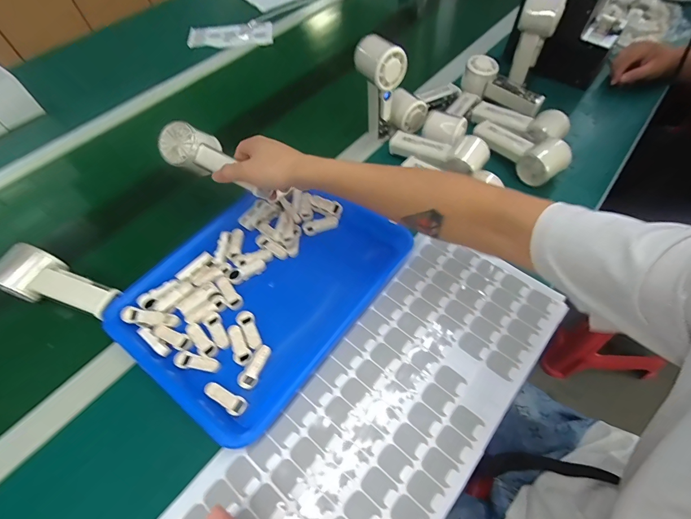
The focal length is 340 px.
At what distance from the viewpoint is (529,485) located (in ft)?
1.500

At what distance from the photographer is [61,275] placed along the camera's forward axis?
46.1 cm

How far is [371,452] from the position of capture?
0.342 m

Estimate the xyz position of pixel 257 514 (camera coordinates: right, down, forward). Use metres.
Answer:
(-0.083, 0.244, 0.320)

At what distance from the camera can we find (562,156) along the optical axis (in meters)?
0.492

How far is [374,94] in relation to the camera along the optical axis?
0.543 meters

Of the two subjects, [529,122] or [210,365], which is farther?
[529,122]

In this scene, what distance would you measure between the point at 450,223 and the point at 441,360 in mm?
160

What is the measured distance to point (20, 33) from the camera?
6.224 feet

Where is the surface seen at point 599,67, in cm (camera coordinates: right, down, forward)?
(49.5, -37.2, 65.5)

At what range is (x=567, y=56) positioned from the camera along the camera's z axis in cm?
65.3

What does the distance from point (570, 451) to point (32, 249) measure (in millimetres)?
767

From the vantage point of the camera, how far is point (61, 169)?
81.7cm

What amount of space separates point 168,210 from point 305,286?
720 millimetres

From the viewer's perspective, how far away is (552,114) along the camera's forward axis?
539mm

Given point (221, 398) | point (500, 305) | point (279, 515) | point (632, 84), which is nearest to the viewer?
point (279, 515)

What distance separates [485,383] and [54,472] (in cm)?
61.5

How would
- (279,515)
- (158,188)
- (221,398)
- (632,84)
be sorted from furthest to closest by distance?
(158,188) > (632,84) > (221,398) > (279,515)

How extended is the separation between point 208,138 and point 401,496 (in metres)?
0.495

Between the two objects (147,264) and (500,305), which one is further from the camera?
(147,264)

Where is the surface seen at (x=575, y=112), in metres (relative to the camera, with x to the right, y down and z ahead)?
(0.438, -0.277, 0.637)

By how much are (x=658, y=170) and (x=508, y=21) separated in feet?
1.719

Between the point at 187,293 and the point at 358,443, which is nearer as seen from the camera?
the point at 358,443
